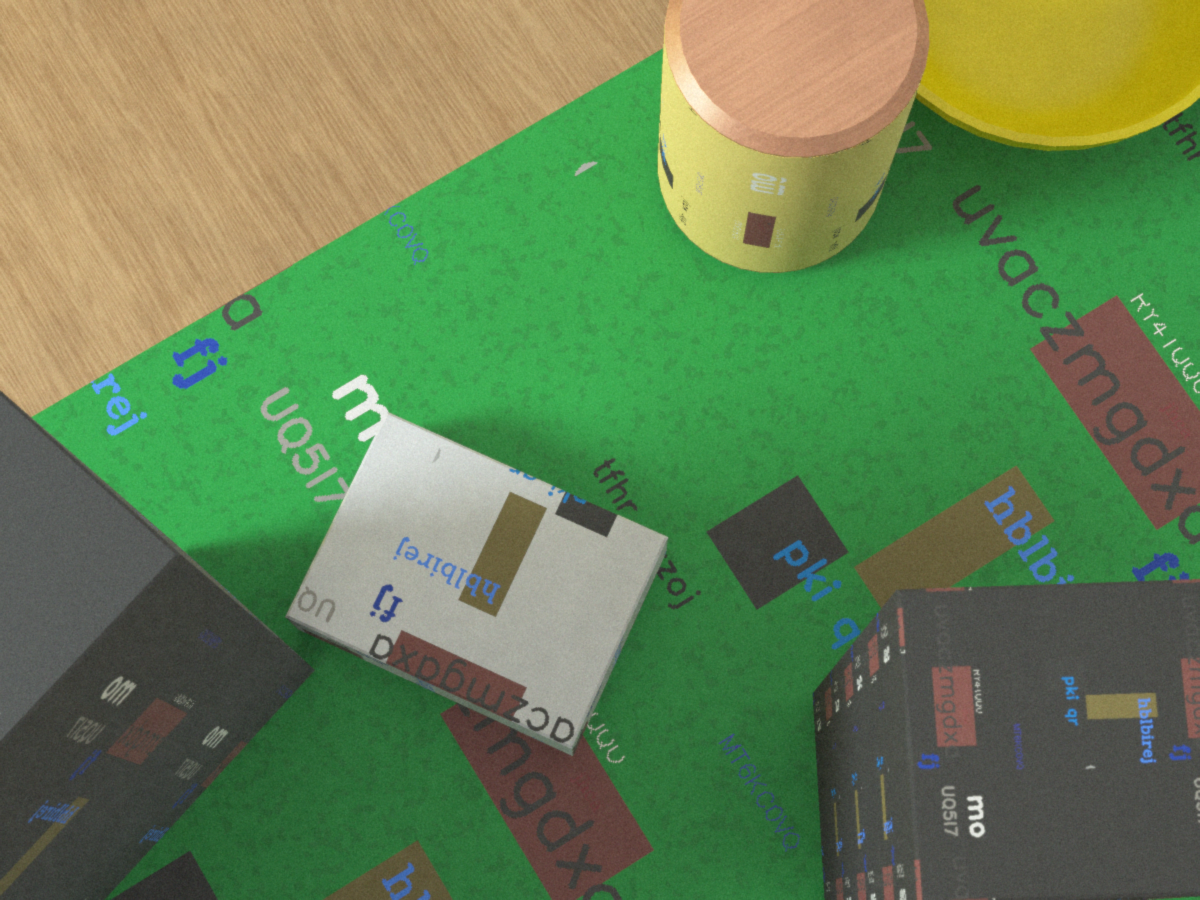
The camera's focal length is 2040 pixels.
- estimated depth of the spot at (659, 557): 62 cm
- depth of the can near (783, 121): 56 cm
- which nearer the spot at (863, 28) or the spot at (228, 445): the spot at (863, 28)
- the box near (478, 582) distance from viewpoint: 62 cm
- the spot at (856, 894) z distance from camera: 54 cm
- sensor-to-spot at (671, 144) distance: 61 cm
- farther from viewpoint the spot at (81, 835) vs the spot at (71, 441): the spot at (71, 441)
